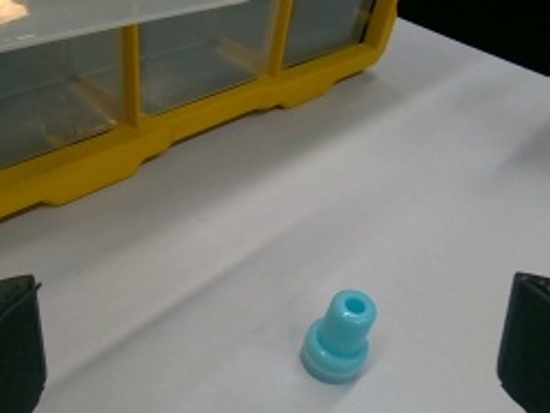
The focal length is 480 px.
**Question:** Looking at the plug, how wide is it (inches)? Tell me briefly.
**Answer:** Just about 1.1 in.

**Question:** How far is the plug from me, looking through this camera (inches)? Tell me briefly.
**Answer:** 7.2 in, roughly.

